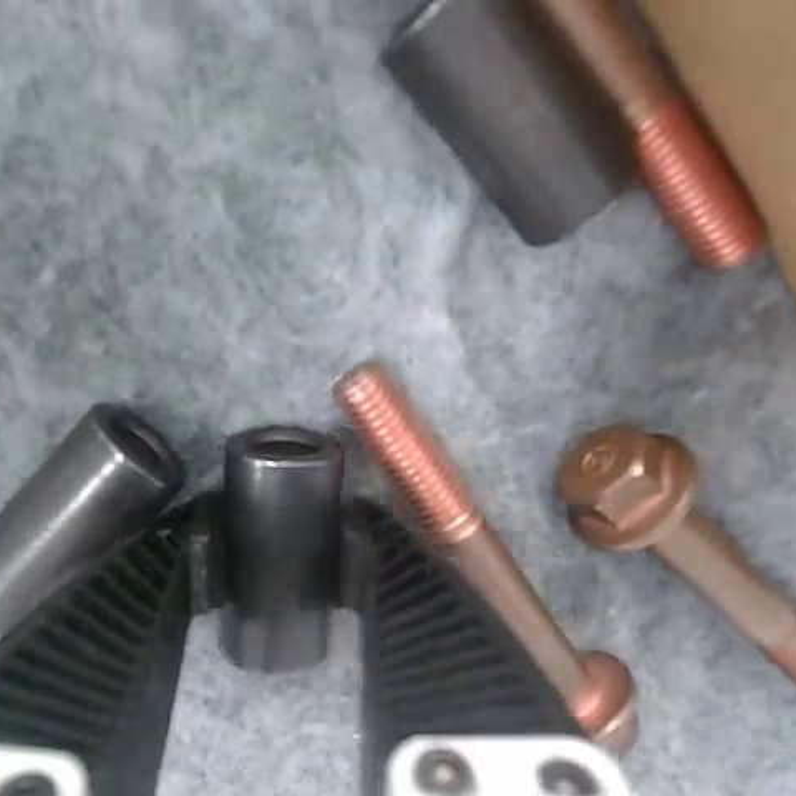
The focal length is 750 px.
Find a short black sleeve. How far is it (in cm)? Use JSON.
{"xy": [282, 506], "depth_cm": 10.8}
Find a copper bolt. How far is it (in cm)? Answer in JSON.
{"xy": [473, 549], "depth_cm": 12.1}
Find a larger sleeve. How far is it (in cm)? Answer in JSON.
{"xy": [506, 108], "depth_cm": 9.6}
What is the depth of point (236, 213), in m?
0.112
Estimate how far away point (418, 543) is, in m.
0.112
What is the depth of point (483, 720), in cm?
8.2
